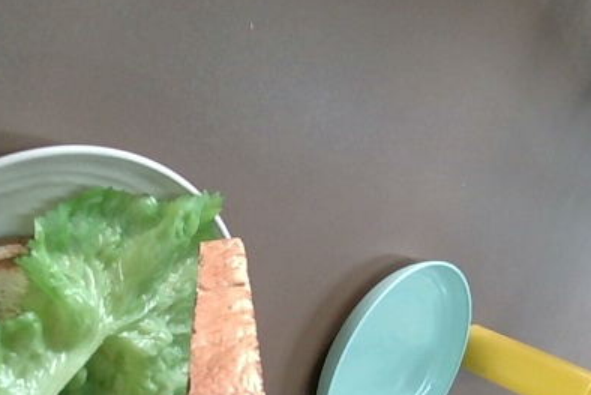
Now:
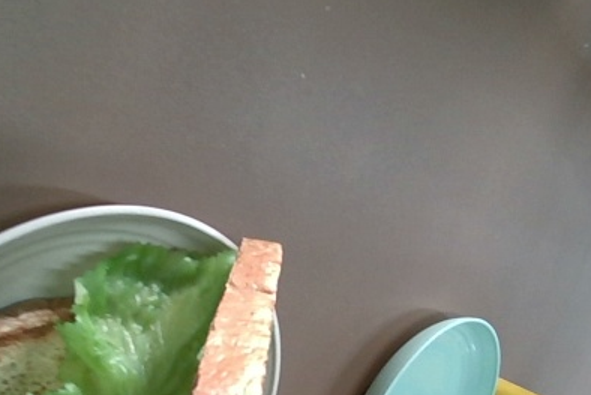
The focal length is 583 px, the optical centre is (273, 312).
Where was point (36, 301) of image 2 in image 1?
[9, 237]
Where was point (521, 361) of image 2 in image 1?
[498, 307]
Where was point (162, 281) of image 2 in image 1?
[124, 223]
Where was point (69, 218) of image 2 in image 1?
[31, 157]
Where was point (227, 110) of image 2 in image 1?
[179, 59]
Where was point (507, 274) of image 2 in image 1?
[477, 221]
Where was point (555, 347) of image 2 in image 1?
[534, 296]
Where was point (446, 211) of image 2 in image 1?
[408, 158]
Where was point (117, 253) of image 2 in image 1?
[80, 192]
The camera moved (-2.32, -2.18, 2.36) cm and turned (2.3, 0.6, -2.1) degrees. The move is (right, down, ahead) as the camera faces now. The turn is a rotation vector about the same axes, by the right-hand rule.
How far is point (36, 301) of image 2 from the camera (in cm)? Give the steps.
Match in image 1: (9, 237)
Lens distortion: small
Corrected for the turn = (9, 237) rotated by (-2.3, -0.6, 2.1) degrees = (5, 251)
Shift in y = 251 − 301 = -50 px
Pixels from centre = 251 − 312 = -61 px
Depth = (focal length × move down − pixels from centre × move ahead) ÷ shift = (583 × (-2.18) − (-61) × 2.36) ÷ (-50) = (-1270.94 − (-143.96)) ÷ (-50) = -1126.98 ÷ (-50) = 22.5 cm
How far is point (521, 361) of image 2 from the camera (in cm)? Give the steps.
Match in image 1: (498, 307)
Lens distortion: small
Corrected for the turn = (498, 307) rotated by (-2.3, -0.6, 2.1) degrees = (491, 338)
Shift in x = 491 − 521 = -30 px
Pixels from centre = 491 − 273 = 218 px
Depth = (focal length × move right − pixels from centre × move ahead) ÷ shift = (583 × (-2.32) − 218 × 2.36) ÷ (-30) = (-1352.56 − 514.48) ÷ (-30) = -1867.04 ÷ (-30) = 62.2 cm
